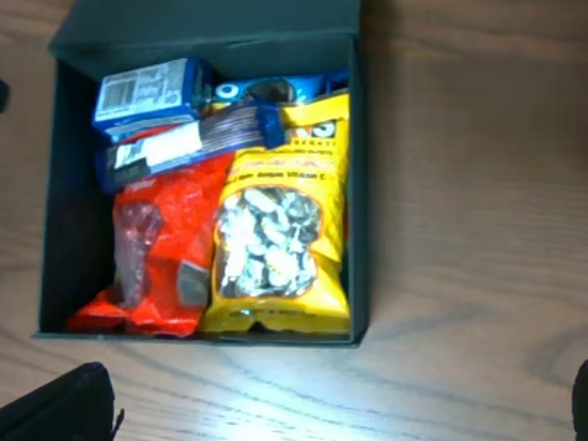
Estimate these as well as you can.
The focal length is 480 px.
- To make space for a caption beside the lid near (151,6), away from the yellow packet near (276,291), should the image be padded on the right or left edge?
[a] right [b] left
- b
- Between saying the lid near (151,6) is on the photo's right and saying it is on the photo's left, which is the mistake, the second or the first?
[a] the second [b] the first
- b
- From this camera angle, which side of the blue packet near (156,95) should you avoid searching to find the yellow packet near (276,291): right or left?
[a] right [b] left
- b
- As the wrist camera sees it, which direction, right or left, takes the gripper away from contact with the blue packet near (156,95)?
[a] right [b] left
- a
